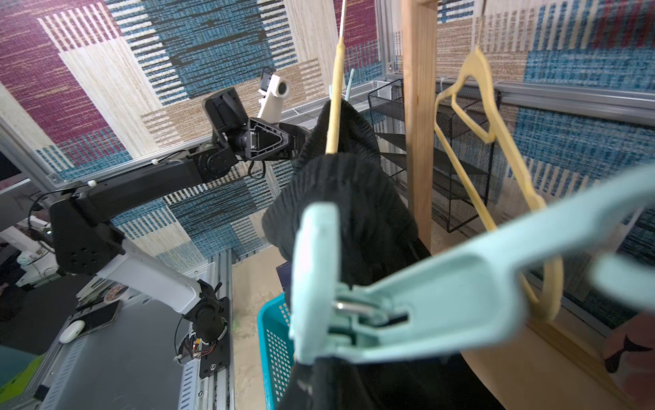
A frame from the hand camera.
Input: The point at (74, 224) is less than 69 centimeters from camera, true?
Output: yes
Input: What's the distance to the point at (492, 69) from the camera position? Roughly is fine. Tell me briefly.
Output: Around 49 centimeters.
Input: From where this photo was taken, how far away is the point at (562, 93)? Roughly is fine. Tell me briefly.
Output: About 37 centimeters.
Input: Assess if the point at (293, 69) is at a larger distance from the camera than the point at (547, 18).
Output: yes
Input: From where this photo was taken, how far away is the point at (301, 56)? Roughly is fine. Tell me briefly.
Output: Around 69 centimeters.
Input: The point at (293, 99) — depth? Roughly is fine. Answer in a sentence.
Output: The depth is 74 centimeters.
Input: How far off is the point at (492, 69) from the point at (293, 99)? Roughly is fine. Tell me briefly.
Output: Close to 52 centimeters.
